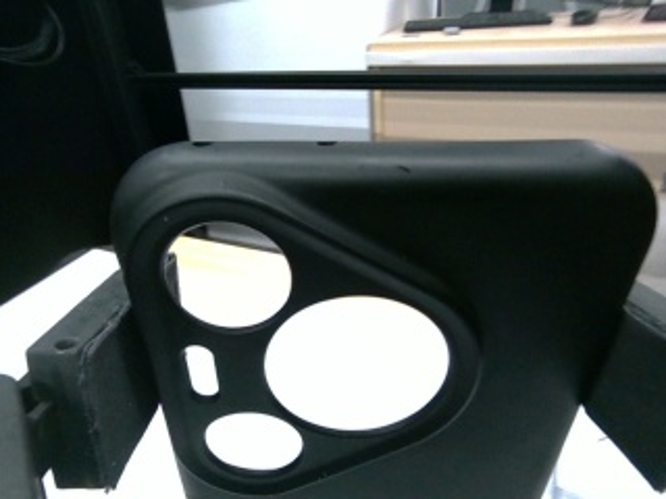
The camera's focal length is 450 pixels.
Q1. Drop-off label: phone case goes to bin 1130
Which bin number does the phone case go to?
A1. The phone case goes to bin 1130.

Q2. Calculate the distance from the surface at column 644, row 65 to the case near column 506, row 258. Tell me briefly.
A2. About 127.6 cm, straight-line.

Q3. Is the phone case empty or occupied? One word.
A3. Empty

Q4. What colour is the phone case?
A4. Matte black.

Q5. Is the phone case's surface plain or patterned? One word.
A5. Plain

